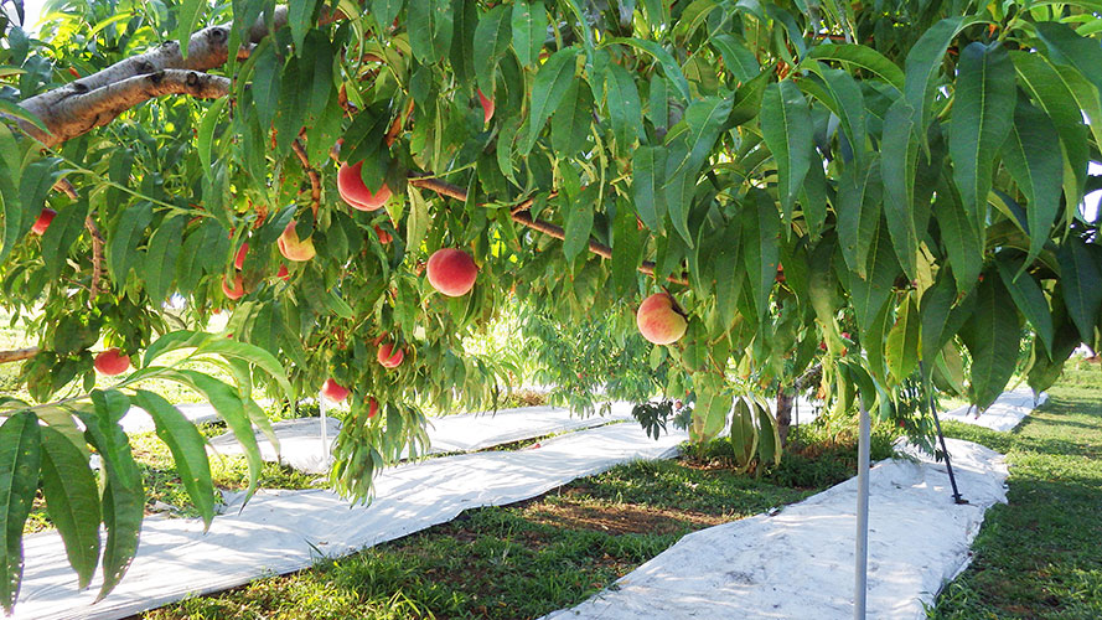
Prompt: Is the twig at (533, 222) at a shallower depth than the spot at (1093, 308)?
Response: nope

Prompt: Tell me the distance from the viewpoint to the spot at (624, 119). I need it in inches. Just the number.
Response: 33.6

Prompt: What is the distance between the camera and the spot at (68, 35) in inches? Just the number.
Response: 59.1

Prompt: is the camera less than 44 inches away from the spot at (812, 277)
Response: yep

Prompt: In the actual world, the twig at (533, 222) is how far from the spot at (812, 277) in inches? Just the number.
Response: 15.0

